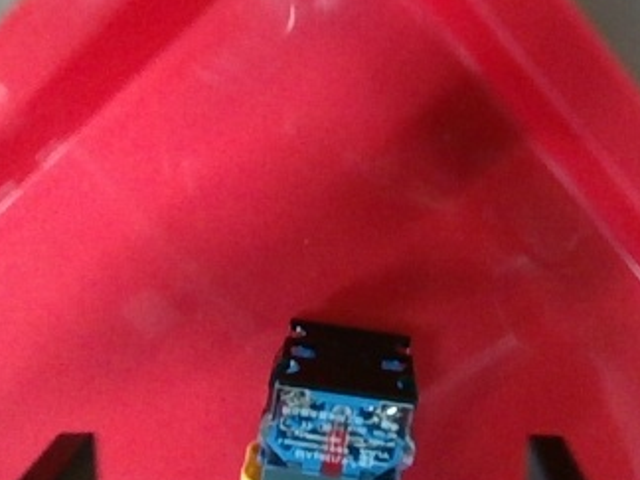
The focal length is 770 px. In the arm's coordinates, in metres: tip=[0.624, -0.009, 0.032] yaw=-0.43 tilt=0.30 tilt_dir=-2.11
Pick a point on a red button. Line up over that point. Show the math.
Red button: at (338, 445)
Going straight down, the gripper lands at: (318, 419)
Gap right in the image ~ 0.004 m
Gap up in the image ~ -0.007 m
Image right, in the arm's axes = (cos(yaw), sin(yaw)) = (cos(-0.43), sin(-0.43)) = (0.909, -0.417)
Image up, in the arm's axes = (-sin(yaw), cos(yaw)) = (0.417, 0.909)
Move = gap right * image right + gap up * image up = 0.004 * (0.909, -0.417) + (-0.007) * (0.417, 0.909) = (0.001, -0.008) m
Target = tip + move = (0.624, -0.009) + (0.001, -0.008) = (0.625, -0.017) m
Length of the move = sqrt(0.001**2 + (-0.008)**2) = 0.008 m
Already lined up (within 0.02 m)? 0.008 < 0.02, so yes
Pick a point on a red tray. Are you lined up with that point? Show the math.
Red tray: at (571, 139)
Going straight down, the gripper lands at: (318, 419)
Gap right in the image ~ 0.055 m
Gap up in the image ~ 0.063 m
Image right, in the arm's axes = (cos(yaw), sin(yaw)) = (cos(-0.43), sin(-0.43)) = (0.909, -0.417)
Image up, in the arm's axes = (-sin(yaw), cos(yaw)) = (0.417, 0.909)
Move = gap right * image right + gap up * image up = 0.055 * (0.909, -0.417) + 0.063 * (0.417, 0.909) = (0.076, 0.034) m
Target = tip + move = (0.624, -0.009) + (0.076, 0.034) = (0.700, 0.025) m
Length of the move = sqrt(0.076**2 + 0.034**2) = 0.083 m
Lined up (within 0.02 m)? 0.083 >= 0.02, so no
